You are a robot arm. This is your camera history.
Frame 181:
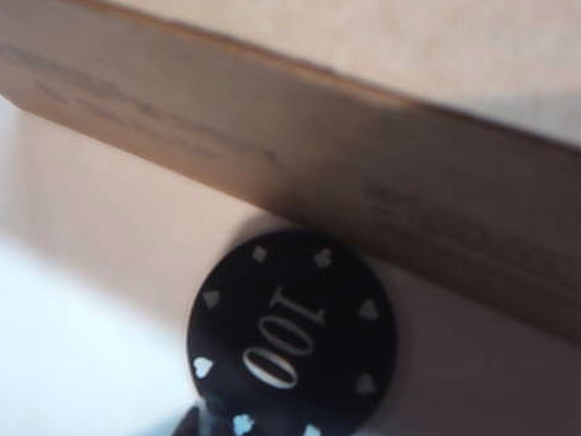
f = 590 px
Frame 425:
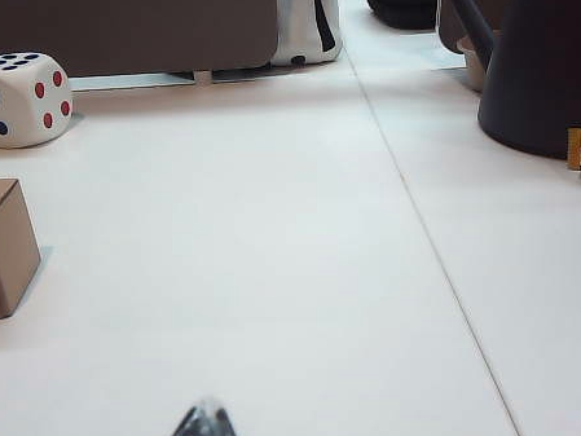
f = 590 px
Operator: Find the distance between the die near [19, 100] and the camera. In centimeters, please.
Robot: It's roughly 56.3cm from the lens.
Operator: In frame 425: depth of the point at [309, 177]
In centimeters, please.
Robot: 50.9cm from the camera.
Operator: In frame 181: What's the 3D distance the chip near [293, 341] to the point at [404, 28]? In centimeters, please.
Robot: The distance is about 6.9cm.
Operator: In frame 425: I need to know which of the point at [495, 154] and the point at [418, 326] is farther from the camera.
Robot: The point at [495, 154] lies farther out.
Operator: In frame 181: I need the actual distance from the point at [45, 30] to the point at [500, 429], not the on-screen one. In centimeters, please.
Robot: I get 8.8cm.
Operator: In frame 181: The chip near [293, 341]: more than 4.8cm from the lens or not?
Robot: Yes
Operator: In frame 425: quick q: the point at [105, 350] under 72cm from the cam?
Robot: Yes
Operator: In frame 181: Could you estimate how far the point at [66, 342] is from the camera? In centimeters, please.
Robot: The camera is 11.6cm from the point at [66, 342].
